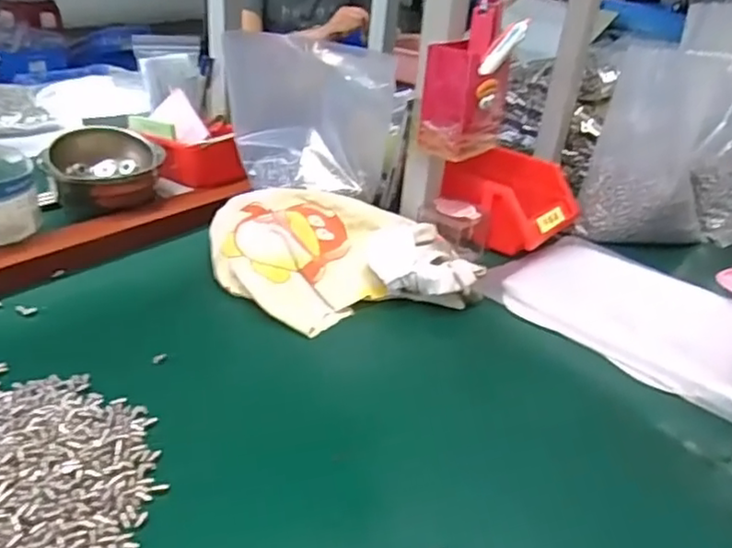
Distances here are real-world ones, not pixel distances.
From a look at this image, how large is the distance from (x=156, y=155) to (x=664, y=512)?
59.8 centimetres

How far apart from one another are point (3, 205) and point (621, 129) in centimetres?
66.1

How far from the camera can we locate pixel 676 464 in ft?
1.66

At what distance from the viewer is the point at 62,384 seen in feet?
1.56

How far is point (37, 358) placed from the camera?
1.658 feet

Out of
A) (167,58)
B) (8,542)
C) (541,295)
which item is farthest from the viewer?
(167,58)

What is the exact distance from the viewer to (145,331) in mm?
543

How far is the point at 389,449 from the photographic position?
0.56 meters

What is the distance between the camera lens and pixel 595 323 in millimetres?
589

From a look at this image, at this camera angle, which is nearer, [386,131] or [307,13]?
[386,131]

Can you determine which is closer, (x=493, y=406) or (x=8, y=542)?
(x=8, y=542)

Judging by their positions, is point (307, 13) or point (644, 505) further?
point (307, 13)

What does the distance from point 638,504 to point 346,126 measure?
17.28 inches

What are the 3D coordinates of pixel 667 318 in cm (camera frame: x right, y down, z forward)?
(27.4, 4.1, 59.1)

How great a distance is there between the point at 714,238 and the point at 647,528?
0.43 metres

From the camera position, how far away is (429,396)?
57.7 cm

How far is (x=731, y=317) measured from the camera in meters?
0.61

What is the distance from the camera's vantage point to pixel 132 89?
3.586 feet

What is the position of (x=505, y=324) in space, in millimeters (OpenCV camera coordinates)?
(128, 46, 595)

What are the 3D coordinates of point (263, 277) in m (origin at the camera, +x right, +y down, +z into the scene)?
(-0.092, 0.003, 0.584)

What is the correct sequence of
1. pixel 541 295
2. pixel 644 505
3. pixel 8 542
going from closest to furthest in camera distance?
pixel 8 542, pixel 644 505, pixel 541 295

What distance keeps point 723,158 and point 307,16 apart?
44.84 inches

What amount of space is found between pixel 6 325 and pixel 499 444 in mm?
428
